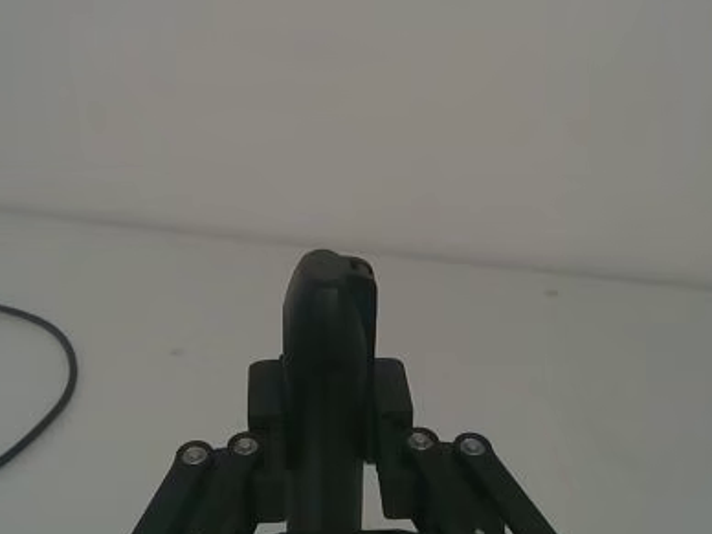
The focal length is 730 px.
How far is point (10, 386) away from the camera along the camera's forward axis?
0.40m

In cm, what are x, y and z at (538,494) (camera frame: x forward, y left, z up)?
(35.9, -8.7, -10.9)

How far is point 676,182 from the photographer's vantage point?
21.59 inches

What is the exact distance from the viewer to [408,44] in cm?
52.8

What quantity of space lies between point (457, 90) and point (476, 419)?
252mm

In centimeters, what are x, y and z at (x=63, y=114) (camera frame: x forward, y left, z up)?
(58.3, 24.5, 12.8)

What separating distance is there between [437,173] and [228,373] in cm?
23.8

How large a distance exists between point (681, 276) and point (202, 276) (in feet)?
1.19

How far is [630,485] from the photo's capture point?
0.37 meters

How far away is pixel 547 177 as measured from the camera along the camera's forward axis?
0.56 meters

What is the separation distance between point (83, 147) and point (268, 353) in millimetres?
276

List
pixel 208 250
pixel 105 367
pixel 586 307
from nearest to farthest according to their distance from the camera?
pixel 105 367 → pixel 586 307 → pixel 208 250

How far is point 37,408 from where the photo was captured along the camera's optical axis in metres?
0.39

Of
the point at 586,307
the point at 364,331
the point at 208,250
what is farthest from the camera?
the point at 208,250

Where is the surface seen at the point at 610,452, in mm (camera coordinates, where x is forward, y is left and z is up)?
(390, -131, -95)

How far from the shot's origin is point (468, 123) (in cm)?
55.0

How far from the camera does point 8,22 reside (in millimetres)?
553

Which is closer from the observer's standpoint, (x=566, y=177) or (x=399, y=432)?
(x=399, y=432)

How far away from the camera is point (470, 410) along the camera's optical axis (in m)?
0.41

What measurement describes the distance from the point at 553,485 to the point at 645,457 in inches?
2.25

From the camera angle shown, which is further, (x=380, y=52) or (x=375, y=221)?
(x=375, y=221)

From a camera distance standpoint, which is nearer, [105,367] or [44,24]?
[105,367]

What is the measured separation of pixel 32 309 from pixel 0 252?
0.329 feet
